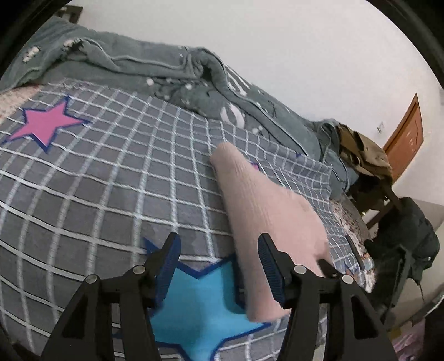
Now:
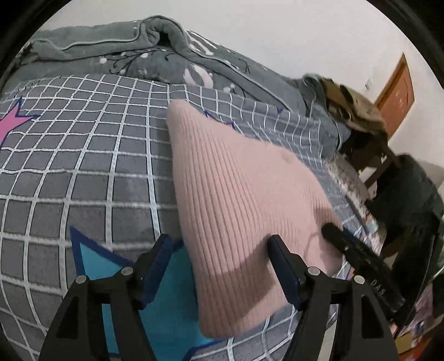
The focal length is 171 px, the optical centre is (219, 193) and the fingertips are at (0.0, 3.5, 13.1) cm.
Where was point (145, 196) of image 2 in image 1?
[200, 222]
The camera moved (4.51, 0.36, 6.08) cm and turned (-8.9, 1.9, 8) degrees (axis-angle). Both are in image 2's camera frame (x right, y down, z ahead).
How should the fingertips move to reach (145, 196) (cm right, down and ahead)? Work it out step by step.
Match in image 1: (200, 222)
Lens distortion: too large to triangulate
Depth ≈ 15.6 cm
Right of the camera ≈ -7.2 cm
Down from the camera ≈ 0.3 cm
Offset = (right, down, depth) - fingertips = (-7.2, 0.3, 15.6) - (0.0, 3.5, 13.1) = (-7.2, -3.2, 2.5) cm
Between the fingers? no
